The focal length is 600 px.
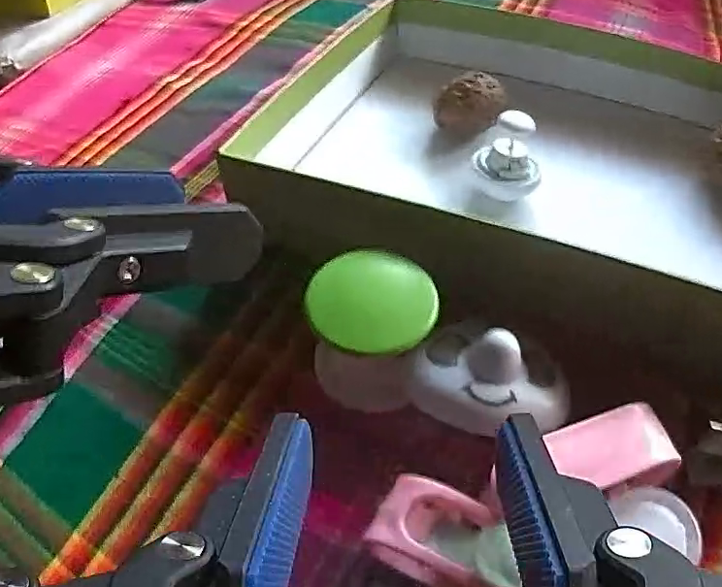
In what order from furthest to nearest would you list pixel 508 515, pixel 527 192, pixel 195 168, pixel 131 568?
pixel 195 168 → pixel 527 192 → pixel 508 515 → pixel 131 568

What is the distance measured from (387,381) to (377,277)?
2.8 centimetres

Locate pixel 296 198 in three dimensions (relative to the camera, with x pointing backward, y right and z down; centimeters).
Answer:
(-18.0, -2.0, -2.9)

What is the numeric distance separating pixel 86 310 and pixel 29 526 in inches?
3.67

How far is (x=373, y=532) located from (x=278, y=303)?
8.7 cm

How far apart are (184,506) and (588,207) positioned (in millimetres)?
168

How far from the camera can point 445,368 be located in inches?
5.67

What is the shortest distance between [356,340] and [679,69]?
198mm

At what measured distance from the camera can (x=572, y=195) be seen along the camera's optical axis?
210 millimetres

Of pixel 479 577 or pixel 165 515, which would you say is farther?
pixel 165 515

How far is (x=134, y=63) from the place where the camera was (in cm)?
31.5

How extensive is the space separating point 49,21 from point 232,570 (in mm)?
472

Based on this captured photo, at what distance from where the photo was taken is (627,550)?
0.240 feet

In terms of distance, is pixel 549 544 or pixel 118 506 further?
pixel 118 506

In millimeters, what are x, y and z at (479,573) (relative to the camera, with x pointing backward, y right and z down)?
(-110, 23, 57)

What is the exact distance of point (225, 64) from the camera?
300 mm

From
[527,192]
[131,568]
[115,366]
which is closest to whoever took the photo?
[131,568]

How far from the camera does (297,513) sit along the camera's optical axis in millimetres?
103

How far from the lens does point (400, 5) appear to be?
10.45 inches

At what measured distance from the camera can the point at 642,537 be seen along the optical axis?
0.249ft

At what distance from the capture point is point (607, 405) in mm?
155

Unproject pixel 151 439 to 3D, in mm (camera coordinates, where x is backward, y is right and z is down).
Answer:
(-160, -60, 41)

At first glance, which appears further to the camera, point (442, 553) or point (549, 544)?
point (442, 553)
